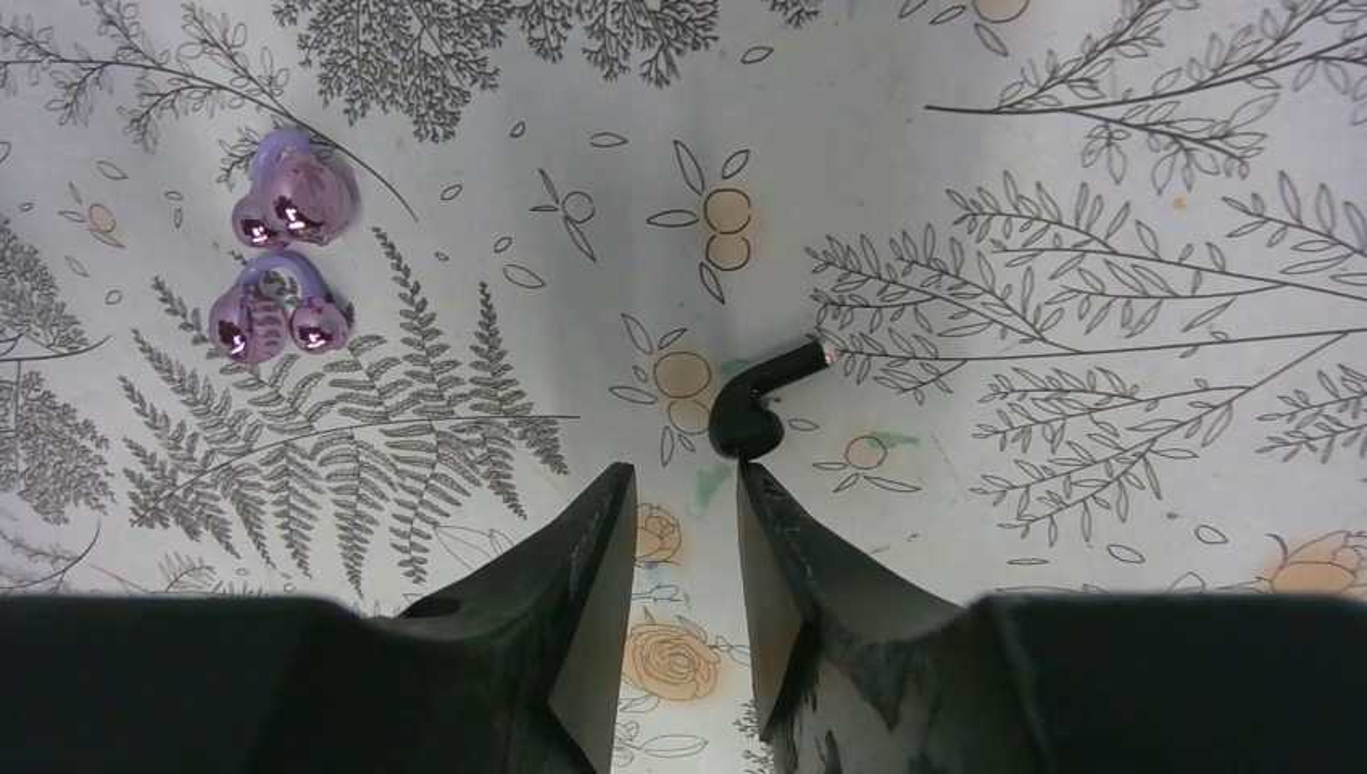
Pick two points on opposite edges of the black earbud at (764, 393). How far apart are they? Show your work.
True size ~ 2.8 cm
Opposite edges: (724, 457), (792, 350)
Size in the image = sqrt((792 - 724)**2 + (457 - 350)**2) = 127 px
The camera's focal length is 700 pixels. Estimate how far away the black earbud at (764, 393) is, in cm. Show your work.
Depth = focal length * true size / size in the image = 700 * 2.8 / 127 = 15.4 cm
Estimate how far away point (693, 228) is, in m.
0.141
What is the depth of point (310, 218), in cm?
14.6
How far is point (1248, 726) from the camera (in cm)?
3.0
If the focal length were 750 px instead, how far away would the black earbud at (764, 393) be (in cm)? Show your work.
Depth = focal length * true size / size in the image = 750 * 2.8 / 127 = 16.5 cm
